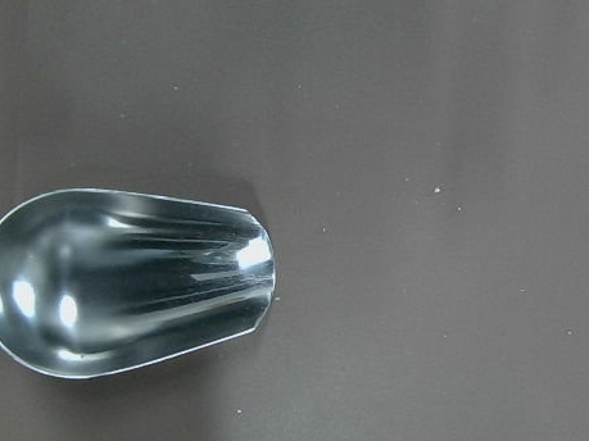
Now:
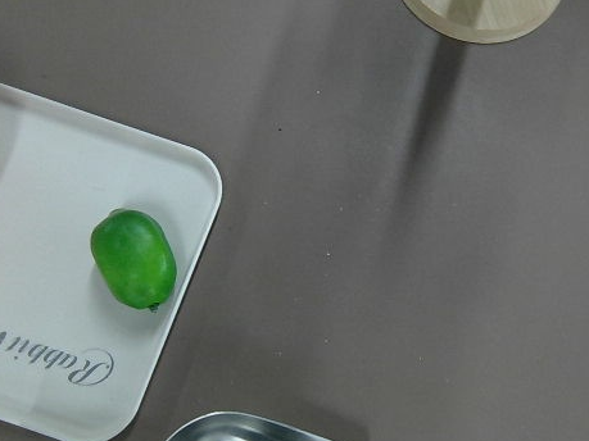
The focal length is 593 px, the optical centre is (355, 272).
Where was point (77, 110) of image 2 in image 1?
out of view
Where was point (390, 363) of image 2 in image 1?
[265, 99]
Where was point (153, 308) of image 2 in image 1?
out of view
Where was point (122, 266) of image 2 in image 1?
out of view
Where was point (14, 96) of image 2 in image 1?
out of view
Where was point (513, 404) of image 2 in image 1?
[426, 120]
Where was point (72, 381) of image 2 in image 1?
out of view
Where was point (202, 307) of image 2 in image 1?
[8, 75]
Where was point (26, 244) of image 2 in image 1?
out of view
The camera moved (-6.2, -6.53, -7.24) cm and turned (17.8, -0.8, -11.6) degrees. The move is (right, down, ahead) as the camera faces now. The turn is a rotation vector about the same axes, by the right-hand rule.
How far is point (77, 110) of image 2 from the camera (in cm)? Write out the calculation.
Match in image 1: out of view, so can't triangulate
Depth ≈ 44.9 cm
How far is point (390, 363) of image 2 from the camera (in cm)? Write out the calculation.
Match in image 1: (265, 99)
Lens distortion: small
With the camera's turn undone = (265, 99) rotated by (-17.8, 0.8, 11.6) degrees = (294, 274)
Parallax in x = 294 − 390 = -96 px
Pixels from centre = 294 − 355 = -61 px
Depth = (focal length × move right − pixels from centre × move ahead) ÷ parallax = (593 × (-6.2) − (-61) × (-7.24)) ÷ (-96) = (-3676.6 − 441.64) ÷ (-96) = -4118.24 ÷ (-96) = 42.9 cm
